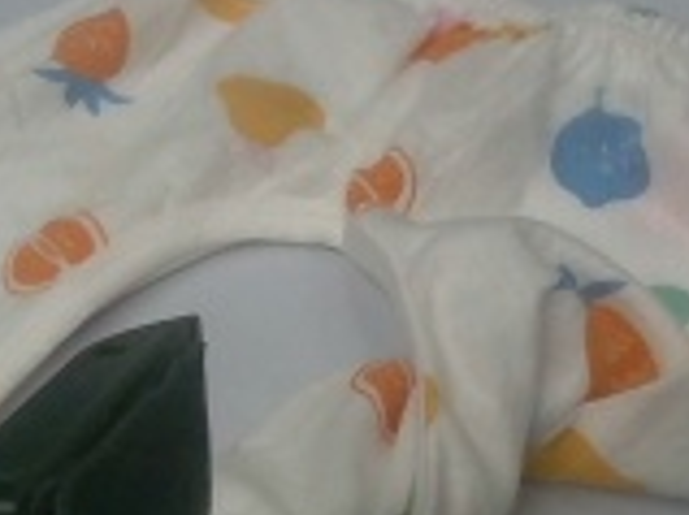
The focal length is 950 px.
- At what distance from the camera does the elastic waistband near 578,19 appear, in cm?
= 25.8
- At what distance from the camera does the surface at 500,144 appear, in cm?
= 24.2
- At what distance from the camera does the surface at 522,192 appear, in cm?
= 23.9
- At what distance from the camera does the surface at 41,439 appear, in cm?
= 7.3
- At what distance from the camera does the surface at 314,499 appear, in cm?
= 17.2
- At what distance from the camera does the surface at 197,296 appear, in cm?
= 23.5
